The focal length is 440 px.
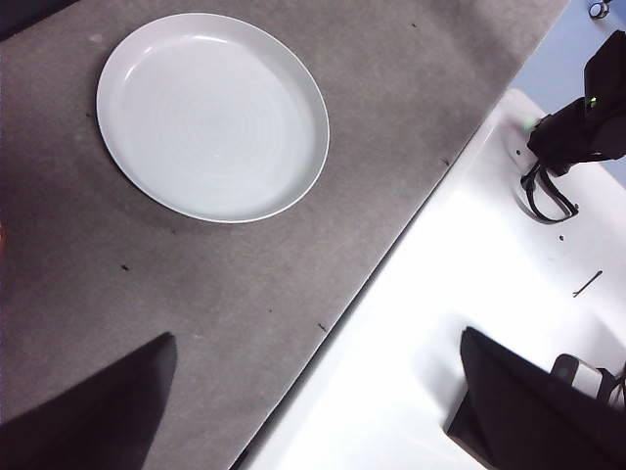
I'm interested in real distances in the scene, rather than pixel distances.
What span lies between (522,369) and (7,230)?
1.092 ft

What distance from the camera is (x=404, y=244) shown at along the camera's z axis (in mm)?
418

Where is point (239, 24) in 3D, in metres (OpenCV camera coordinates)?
(-0.071, -0.185, 0.393)

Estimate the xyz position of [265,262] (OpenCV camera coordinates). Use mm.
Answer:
(-45, 23, 365)

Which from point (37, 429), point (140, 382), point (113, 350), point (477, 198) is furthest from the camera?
point (477, 198)

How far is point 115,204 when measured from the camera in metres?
0.334

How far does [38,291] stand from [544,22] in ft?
2.117

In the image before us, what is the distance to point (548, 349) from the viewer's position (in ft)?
1.462

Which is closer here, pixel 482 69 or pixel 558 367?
pixel 558 367

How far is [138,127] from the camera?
35.0 cm

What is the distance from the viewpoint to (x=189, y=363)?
0.324m

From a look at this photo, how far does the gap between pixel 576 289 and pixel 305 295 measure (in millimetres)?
308

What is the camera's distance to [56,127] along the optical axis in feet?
1.091

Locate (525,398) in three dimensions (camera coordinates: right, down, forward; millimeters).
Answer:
(40, 32, 88)

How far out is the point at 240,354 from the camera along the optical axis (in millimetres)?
339

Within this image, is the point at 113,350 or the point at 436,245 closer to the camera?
the point at 113,350

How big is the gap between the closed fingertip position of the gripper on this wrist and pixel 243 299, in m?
0.237

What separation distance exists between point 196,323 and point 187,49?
231 mm

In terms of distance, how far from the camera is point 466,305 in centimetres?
42.5

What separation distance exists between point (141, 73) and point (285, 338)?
0.795 ft

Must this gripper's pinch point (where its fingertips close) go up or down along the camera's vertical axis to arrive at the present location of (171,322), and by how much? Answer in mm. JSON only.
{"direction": "down", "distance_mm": 34}

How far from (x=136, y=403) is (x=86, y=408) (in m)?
0.018

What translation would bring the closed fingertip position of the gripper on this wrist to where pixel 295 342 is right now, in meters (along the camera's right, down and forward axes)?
(-0.021, 0.056, 0.233)

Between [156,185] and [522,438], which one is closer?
[522,438]

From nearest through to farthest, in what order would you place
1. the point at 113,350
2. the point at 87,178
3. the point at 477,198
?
the point at 113,350 → the point at 87,178 → the point at 477,198

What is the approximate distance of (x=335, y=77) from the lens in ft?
1.441

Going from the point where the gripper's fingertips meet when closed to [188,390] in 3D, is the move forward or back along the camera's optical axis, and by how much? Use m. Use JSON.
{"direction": "forward", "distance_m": 0.196}
